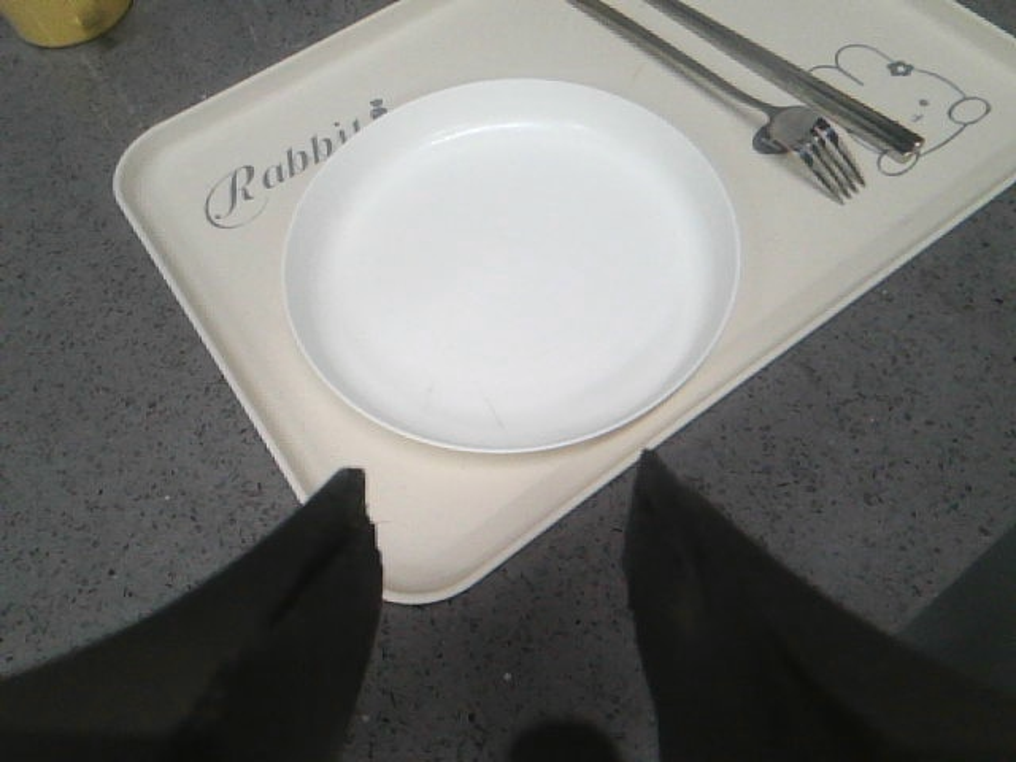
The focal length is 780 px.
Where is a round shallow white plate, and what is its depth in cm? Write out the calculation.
Pixel: (513, 257)
Edges: (284, 265), (738, 265)
Size in the image = 738 − 284 = 454 px
Physical size ≈ 18.3 cm
Depth = focal length × physical size / size in the image = 780 × 18.3 / 454 = 31.4 cm
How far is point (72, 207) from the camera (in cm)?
36.8
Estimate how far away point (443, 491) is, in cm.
28.4
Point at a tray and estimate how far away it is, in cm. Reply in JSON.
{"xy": [210, 186], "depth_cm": 36.6}
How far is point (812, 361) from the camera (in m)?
0.30
